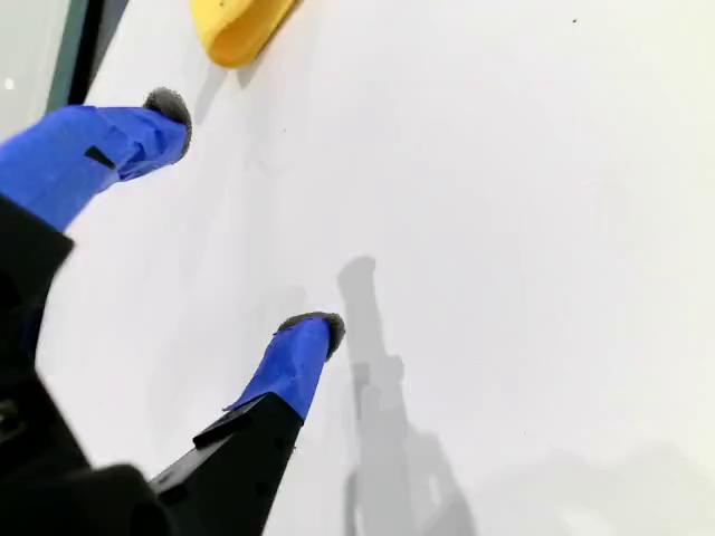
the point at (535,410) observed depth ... 134 millimetres
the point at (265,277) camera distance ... 236 millimetres
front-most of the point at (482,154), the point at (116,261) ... the point at (482,154)
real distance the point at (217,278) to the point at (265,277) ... 46 millimetres
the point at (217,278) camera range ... 270 millimetres
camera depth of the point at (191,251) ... 297 millimetres
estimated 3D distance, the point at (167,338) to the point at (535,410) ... 234 millimetres
